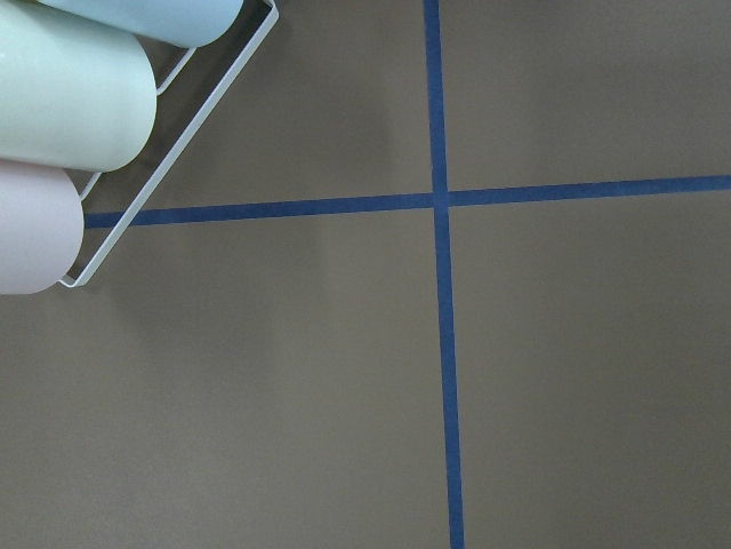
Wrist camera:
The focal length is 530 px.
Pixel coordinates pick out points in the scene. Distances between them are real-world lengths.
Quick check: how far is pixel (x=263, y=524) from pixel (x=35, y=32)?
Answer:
Estimated: 0.318 m.
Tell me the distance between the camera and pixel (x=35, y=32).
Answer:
It's about 0.208 m away.
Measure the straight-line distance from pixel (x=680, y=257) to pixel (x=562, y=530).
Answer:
The distance is about 0.202 m.
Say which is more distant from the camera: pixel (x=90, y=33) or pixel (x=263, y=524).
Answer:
My answer is pixel (x=263, y=524).
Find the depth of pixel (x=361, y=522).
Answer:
I'd estimate 0.368 m.
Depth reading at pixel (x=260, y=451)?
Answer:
It's 0.364 m away.
